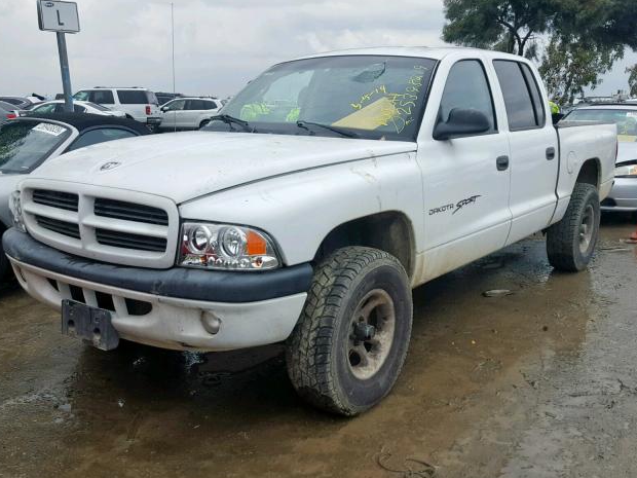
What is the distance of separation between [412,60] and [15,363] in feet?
10.2

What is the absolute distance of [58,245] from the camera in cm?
311

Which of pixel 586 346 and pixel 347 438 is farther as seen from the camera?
pixel 586 346

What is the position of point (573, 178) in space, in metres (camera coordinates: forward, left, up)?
(5.46, -2.13, 0.51)

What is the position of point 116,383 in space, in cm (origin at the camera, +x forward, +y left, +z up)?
(369, 115, -82)

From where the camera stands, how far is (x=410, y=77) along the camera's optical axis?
395cm

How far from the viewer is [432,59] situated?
4.05 metres

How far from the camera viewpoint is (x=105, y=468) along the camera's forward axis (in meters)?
2.83

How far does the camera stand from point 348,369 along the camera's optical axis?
312 cm

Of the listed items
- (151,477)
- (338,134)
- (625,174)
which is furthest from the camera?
(625,174)

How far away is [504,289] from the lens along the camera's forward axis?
18.1 feet

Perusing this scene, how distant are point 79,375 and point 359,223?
1.87 metres

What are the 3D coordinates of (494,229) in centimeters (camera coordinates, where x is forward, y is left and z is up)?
(428, -116, 6)

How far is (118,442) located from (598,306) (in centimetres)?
369

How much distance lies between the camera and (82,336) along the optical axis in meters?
3.00

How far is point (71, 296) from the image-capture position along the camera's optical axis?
10.2 ft

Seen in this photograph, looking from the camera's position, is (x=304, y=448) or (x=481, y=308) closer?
(x=304, y=448)

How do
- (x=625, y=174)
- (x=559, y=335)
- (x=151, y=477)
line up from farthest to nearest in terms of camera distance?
(x=625, y=174)
(x=559, y=335)
(x=151, y=477)

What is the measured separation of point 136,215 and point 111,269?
0.26m

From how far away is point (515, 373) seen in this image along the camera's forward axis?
3.78m

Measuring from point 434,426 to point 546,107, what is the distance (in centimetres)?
303

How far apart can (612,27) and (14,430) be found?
99.5 feet

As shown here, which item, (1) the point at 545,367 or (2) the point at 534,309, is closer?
(1) the point at 545,367
